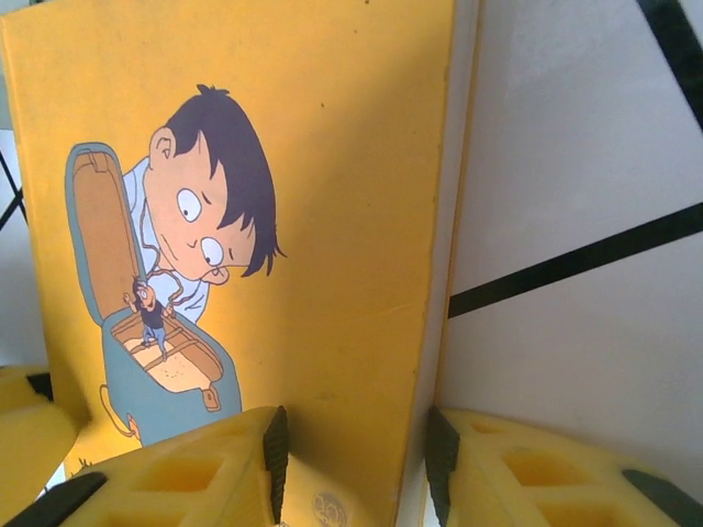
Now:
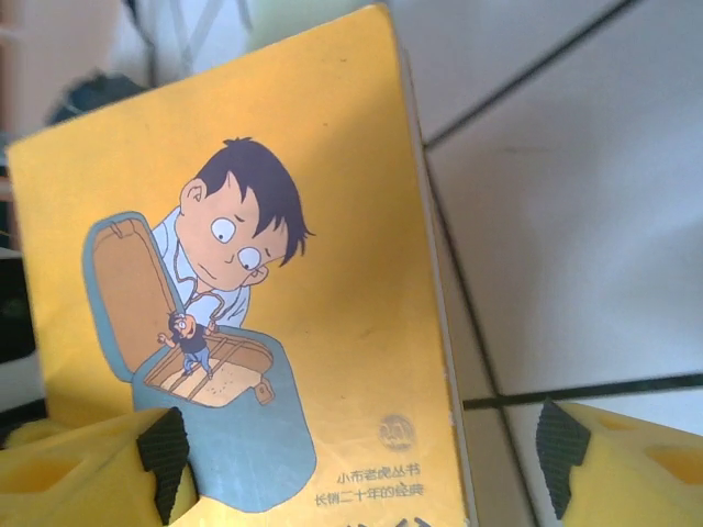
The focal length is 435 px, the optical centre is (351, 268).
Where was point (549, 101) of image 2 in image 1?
out of view
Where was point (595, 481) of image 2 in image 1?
on the gripper
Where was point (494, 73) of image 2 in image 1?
out of view
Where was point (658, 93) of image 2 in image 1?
out of view
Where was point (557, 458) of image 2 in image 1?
on the gripper
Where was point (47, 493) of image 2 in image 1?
on the gripper
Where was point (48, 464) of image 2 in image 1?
on the gripper
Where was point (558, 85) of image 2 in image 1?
out of view
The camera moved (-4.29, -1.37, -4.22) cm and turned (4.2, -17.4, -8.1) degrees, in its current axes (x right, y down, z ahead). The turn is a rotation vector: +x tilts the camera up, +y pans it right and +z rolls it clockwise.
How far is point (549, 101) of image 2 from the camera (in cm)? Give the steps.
Match in image 1: out of view, so can't triangulate
Estimated depth: about 13.3 cm
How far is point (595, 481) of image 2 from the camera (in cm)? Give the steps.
Match in image 1: it moves with the camera, so can't triangulate
Estimated depth: about 7.2 cm
